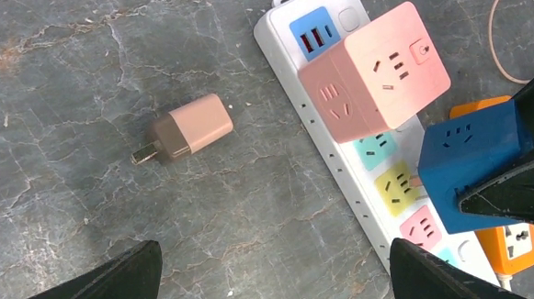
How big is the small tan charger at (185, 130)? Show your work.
Physical size: about 6.8 cm
Edge pixels: (131, 157), (226, 110)
Apparent size = sqrt((226 - 131)^2 + (157 - 110)^2) = 106 px
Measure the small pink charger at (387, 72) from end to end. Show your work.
Physical size: about 8.0 cm
Edge pixels: (319, 113), (433, 45)
Apparent size = sqrt((433 - 319)^2 + (113 - 45)^2) = 133 px
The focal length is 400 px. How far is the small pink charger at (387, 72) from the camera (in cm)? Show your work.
Depth = focal length * physical size / apparent size = 400 * 8.0 / 133 = 24.1 cm
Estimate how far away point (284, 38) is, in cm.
26.7
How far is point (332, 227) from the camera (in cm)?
31.5
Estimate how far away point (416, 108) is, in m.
0.234
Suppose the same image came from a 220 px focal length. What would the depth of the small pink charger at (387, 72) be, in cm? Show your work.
Depth = focal length * physical size / apparent size = 220 * 8.0 / 133 = 13.2 cm
